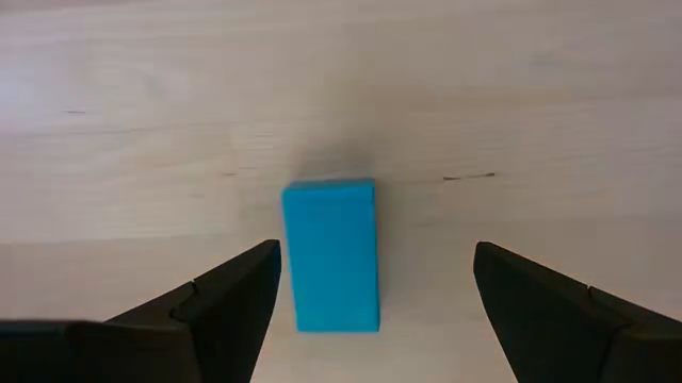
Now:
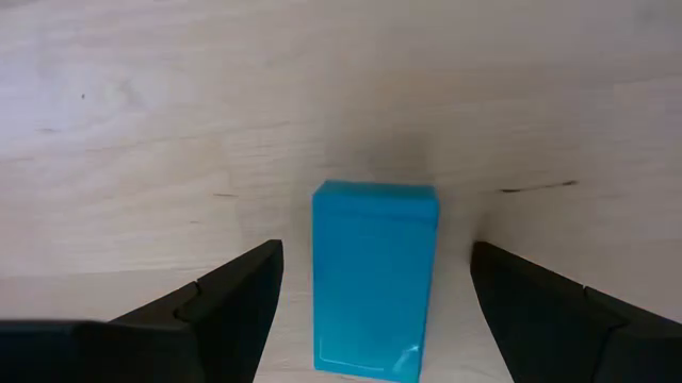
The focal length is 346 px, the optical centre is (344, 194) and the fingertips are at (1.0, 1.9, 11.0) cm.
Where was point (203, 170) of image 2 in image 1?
[209, 153]
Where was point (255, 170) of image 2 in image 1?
[253, 155]
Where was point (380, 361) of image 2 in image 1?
[347, 322]
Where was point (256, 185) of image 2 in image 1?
[253, 167]
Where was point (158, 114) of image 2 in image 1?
[174, 105]
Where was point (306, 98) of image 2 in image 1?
[296, 101]
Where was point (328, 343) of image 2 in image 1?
[306, 311]
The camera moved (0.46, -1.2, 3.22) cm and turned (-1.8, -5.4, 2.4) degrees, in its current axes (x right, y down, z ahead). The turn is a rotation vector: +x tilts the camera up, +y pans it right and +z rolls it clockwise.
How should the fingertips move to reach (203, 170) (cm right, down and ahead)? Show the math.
Match in image 1: (209, 153)
Lens distortion: small
With the camera's turn undone = (209, 153) rotated by (1.8, 5.4, -2.4) degrees = (243, 148)
Disparity in x = 243 - 203 = 40 px
Pixels from centre = 243 - 344 = -101 px
Depth = (focal length · move right - pixels from centre · move ahead) / disparity = (346 · 0.46 - (-101) · 3.22) / 40 = (159.16 - (-325.22)) / 40 = 484.38 / 40 = 12.1 cm
Right of the camera = (x - centre x) · depth / focal length = (203 - 344) · 12.1 / 346 = -4.9 cm
Down from the camera = (y - centre y) · depth / focal length = (170 - 194) · 12.1 / 346 = -0.8 cm
From the fingertips = (right, down, depth) - fingertips = (-4.9, -0.8, 12.1) - (1.0, 1.9, 11.0) = (-5.9, -2.7, 1.1) cm
Between the fingers? no
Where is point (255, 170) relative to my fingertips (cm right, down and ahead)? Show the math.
Match in image 1: (253, 155)
Lens distortion: small
With the camera's turn undone = (253, 155) rotated by (1.8, 5.4, -2.4) degrees = (285, 148)
Disparity in x = 285 - 255 = 30 px
Pixels from centre = 285 - 344 = -59 px
Depth = (focal length · move right - pixels from centre · move ahead) / disparity = (346 · 0.46 - (-59) · 3.22) / 30 = (159.16 - (-189.98)) / 30 = 349.14 / 30 = 11.6 cm
Right of the camera = (x - centre x) · depth / focal length = (255 - 344) · 11.6 / 346 = -3.0 cm
Down from the camera = (y - centre y) · depth / focal length = (170 - 194) · 11.6 / 346 = -0.8 cm
From the fingertips = (right, down, depth) - fingertips = (-3.0, -0.8, 11.6) - (1.0, 1.9, 11.0) = (-4.0, -2.7, 0.6) cm
Between the fingers? no
